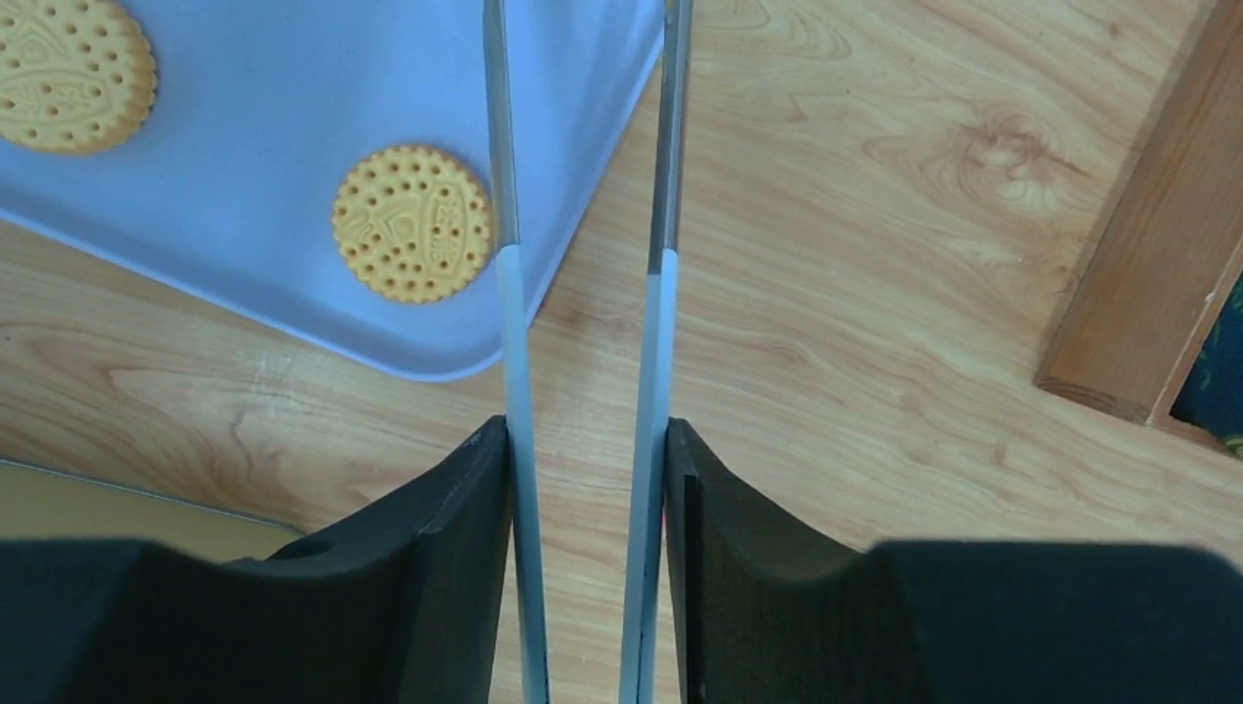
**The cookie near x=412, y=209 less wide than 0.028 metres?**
No.

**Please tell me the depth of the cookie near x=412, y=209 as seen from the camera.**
Approx. 0.192 metres.

